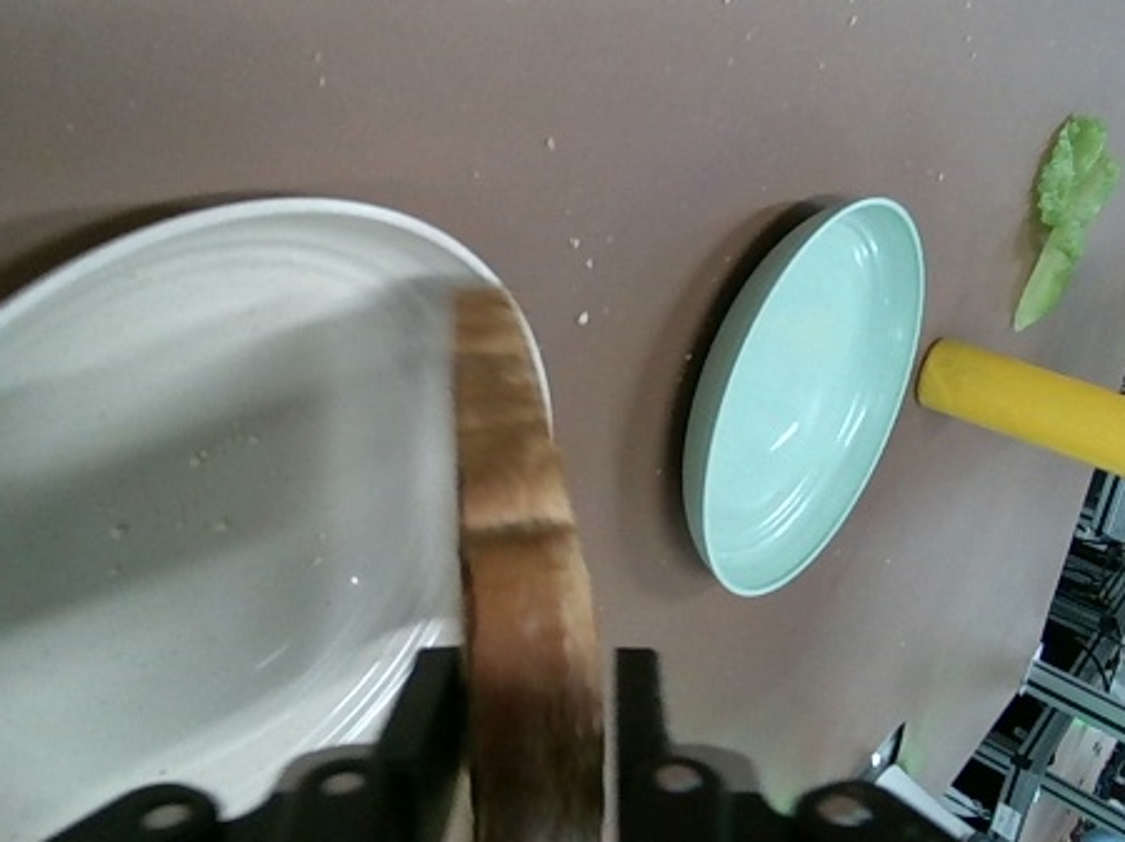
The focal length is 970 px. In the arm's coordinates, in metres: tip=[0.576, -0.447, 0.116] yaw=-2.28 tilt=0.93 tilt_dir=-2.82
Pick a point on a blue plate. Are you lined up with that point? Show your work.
Blue plate: at (808, 363)
Going straight down, the gripper lands at: (181, 444)
Gap right in the picture: about 0.310 m
Gap up in the picture: about -0.120 m (as if seen from straight overhead; perspective puts the point's pixel above the landing spot)
Picture right, in the arm's axes = (cos(yaw), sin(yaw)) = (cos(-2.28), sin(-2.28)) = (-0.651, -0.759)
Picture up, in the arm's axes = (-sin(yaw), cos(yaw)) = (0.759, -0.651)
Move = gap right * picture right + gap up * picture up = 0.310 * (-0.651, -0.759) + (-0.120) * (0.759, -0.651) = (-0.293, -0.157) m
Goal = tip + move = (0.576, -0.447) + (-0.293, -0.157) = (0.283, -0.604) m
Length of the move = sqrt((-0.293)^2 + (-0.157)^2) = 0.332 m
Lined up (within 0.02 m)? 0.332 >= 0.02, so no
